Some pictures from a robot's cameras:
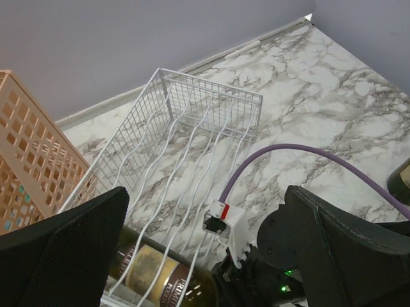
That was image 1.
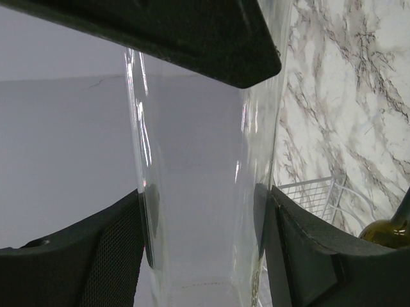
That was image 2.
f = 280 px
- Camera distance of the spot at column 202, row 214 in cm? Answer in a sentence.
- From the viewpoint of this photo, the spot at column 202, row 214 is 10.9 cm away.
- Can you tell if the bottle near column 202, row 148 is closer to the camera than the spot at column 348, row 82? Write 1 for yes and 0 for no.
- 1
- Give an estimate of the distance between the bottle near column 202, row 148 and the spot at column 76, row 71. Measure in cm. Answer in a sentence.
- Measured point to point, the bottle near column 202, row 148 and the spot at column 76, row 71 are 75.0 cm apart.
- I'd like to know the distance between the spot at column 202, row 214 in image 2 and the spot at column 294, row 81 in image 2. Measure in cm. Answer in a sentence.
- The distance from the spot at column 202, row 214 in image 2 to the spot at column 294, row 81 in image 2 is 49.7 cm.
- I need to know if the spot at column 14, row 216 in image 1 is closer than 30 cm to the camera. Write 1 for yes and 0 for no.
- 0
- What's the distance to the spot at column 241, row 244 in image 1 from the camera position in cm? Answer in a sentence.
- The depth of the spot at column 241, row 244 in image 1 is 33.8 cm.
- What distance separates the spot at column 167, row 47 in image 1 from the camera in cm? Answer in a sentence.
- Seen from the camera, the spot at column 167, row 47 in image 1 lies at a depth of 67.3 cm.
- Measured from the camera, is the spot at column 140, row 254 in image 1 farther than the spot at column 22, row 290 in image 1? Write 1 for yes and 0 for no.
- 1
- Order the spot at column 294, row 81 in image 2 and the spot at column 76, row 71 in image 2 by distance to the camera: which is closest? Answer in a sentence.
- Comparing the spot at column 294, row 81 in image 2 and the spot at column 76, row 71 in image 2, the smaller distance from the camera belongs to the spot at column 294, row 81 in image 2.
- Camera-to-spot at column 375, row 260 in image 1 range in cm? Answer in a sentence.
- Seen from the camera, the spot at column 375, row 260 in image 1 lies at a depth of 6.5 cm.
